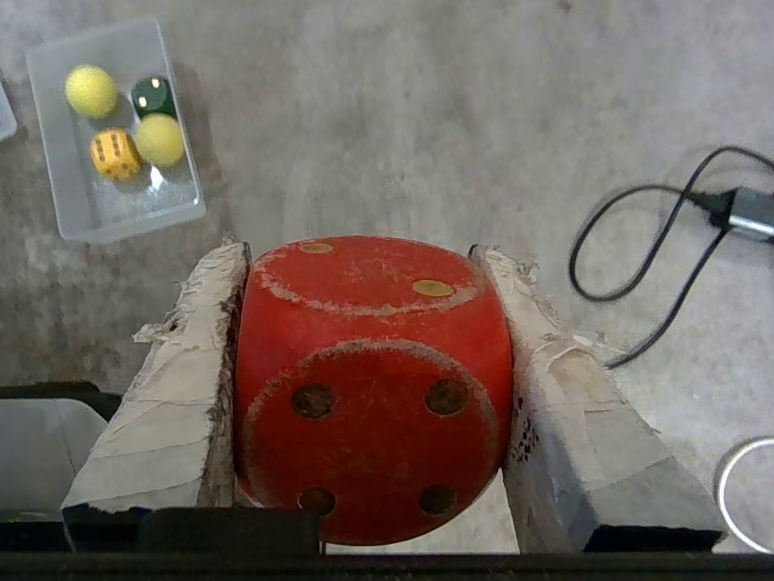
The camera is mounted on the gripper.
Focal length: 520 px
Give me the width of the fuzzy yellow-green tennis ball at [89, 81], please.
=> approximately 6.7 cm
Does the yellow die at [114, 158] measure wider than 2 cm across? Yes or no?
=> yes
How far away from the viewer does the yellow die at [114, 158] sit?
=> approximately 66.9 cm
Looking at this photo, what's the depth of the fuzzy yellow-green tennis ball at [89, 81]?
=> approximately 67.9 cm
